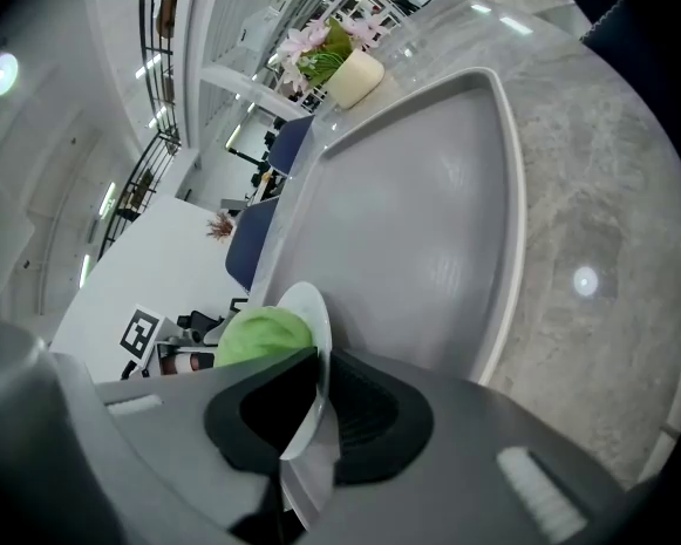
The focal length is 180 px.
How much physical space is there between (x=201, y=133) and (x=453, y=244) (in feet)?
17.21

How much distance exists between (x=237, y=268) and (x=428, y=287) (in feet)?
2.05

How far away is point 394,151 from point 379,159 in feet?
0.06

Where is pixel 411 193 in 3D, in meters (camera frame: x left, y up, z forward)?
(-0.054, 0.058, 0.122)

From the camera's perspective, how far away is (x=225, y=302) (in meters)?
2.48

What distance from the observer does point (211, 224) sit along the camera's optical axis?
1.11m

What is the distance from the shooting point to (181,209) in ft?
6.81

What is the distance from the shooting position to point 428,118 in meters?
0.12

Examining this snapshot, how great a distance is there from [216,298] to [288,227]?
2.86m

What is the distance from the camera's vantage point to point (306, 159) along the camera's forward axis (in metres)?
0.43

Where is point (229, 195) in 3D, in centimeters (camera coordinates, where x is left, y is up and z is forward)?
(317.5, 222.1, 426.9)

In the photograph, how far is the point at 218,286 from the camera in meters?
2.42

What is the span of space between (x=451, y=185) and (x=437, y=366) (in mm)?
105

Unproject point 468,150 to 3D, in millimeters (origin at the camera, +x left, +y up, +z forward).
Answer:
(-86, 78, 89)

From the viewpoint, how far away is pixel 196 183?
3.67 metres

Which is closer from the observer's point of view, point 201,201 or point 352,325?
point 352,325

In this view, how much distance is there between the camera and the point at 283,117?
215.6 centimetres

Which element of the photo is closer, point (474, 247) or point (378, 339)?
point (474, 247)

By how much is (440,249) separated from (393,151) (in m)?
0.11

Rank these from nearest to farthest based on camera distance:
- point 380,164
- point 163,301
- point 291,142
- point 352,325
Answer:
point 352,325 → point 380,164 → point 291,142 → point 163,301

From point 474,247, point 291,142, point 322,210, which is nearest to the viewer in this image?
point 474,247

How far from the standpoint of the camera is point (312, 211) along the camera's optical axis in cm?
25.1

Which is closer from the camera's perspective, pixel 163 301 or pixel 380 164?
pixel 380 164
